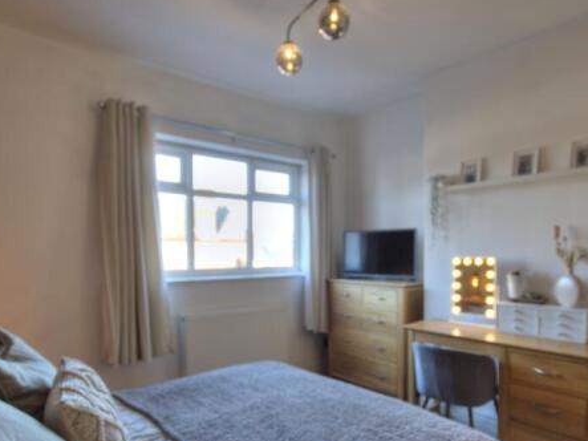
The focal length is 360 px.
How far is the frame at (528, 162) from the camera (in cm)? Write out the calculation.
Opposite edges: (526, 149), (526, 175)
Physical span ≈ 17.3 cm
Span in the image = 175 - 149 = 26 px
Distance from the camera = focal length × physical span / span in the image = 360 × 17.3 / 26 = 239.5 cm
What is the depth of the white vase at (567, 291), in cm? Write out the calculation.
Opposite edges: (567, 273), (567, 308)
Physical span ≈ 21.2 cm
Span in the image = 308 - 273 = 35 px
Distance from the camera = focal length × physical span / span in the image = 360 × 21.2 / 35 = 218.1 cm
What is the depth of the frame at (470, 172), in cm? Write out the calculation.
Opposite edges: (472, 158), (472, 183)
Physical span ≈ 17.3 cm
Span in the image = 183 - 158 = 25 px
Distance from the camera = focal length × physical span / span in the image = 360 × 17.3 / 25 = 249.1 cm
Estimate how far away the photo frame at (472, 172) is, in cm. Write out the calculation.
Opposite edges: (472, 158), (472, 183)
Physical span ≈ 17.3 cm
Span in the image = 183 - 158 = 25 px
Distance from the camera = focal length × physical span / span in the image = 360 × 17.3 / 25 = 249.1 cm
